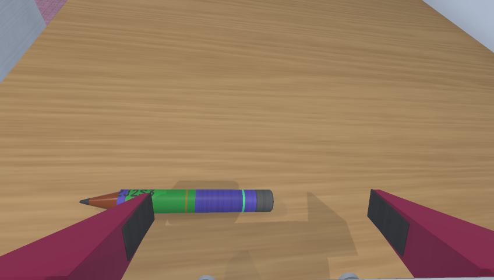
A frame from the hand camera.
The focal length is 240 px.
how much do we shift the wrist sideways to center the fingers on the marker
a) left: 44mm
b) right: 44mm
a
How much should the claw move across and up or down to aim at point column 359, row 212?
a) left: 87mm, then up: 49mm
b) right: 87mm, then down: 49mm
c) right: 87mm, then up: 49mm
d) left: 87mm, then down: 49mm
b
if the hand moves 53mm straight ahead, does it still fall short of the marker
a) Yes
b) No
b
Is the arm lined up on point column 151, row 154, give or take 41mm?
a) No
b) Yes
a
Depth estimate for point column 151, row 154, please.
a) 306mm
b) 129mm
c) 198mm
c
How far do I shift left or right to line up with point column 478, row 138?
a) right: 277mm
b) left: 277mm
a
